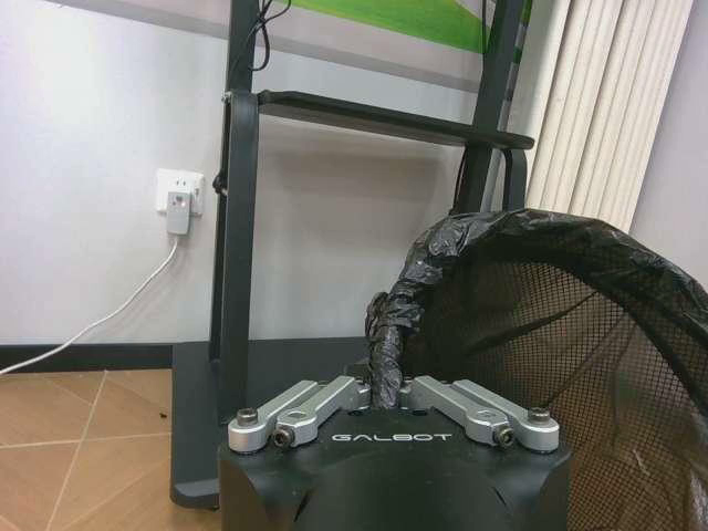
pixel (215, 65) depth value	83.6 centimeters
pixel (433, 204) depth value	107.8 centimeters
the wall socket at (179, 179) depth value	86.8 centimeters
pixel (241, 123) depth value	64.3 centimeters
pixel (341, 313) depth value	108.3 centimeters
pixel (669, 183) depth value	104.9 centimeters
